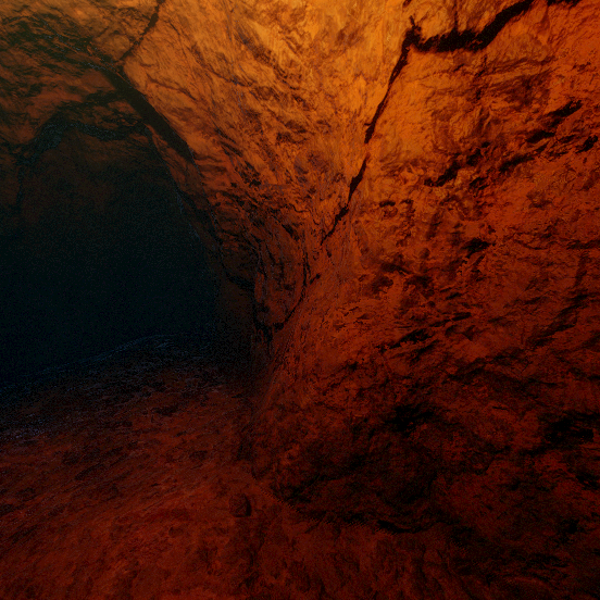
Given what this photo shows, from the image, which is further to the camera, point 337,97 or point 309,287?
point 309,287

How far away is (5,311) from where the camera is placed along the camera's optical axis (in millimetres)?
5478

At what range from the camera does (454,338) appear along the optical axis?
6.31 feet

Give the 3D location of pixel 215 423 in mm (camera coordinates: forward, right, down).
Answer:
(3096, -728, 1080)

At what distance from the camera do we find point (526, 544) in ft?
4.79

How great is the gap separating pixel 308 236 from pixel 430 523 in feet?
8.32

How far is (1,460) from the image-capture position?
2.89 metres

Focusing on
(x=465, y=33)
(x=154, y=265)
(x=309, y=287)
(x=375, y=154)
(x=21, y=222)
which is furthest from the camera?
(x=154, y=265)

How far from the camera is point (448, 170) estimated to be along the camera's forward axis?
72.3 inches

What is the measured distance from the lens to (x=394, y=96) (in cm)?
200

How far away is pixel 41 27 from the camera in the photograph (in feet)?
12.3

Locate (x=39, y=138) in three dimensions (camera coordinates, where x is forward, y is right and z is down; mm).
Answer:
(4905, -3529, -2201)

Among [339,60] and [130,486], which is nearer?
[130,486]

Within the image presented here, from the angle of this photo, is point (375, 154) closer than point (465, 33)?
No

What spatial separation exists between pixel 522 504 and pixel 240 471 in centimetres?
161

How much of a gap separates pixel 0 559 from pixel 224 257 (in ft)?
12.5

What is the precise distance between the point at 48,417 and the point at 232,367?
1.91m

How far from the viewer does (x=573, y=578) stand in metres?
1.31

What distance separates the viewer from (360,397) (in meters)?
1.99

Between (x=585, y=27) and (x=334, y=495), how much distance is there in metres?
2.43

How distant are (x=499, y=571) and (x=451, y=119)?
2.17 metres

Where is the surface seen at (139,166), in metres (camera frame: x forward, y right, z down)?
(5.72, -2.56, -2.15)

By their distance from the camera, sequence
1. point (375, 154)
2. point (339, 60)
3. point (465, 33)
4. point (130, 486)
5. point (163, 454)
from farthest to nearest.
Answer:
point (163, 454) → point (339, 60) → point (130, 486) → point (375, 154) → point (465, 33)
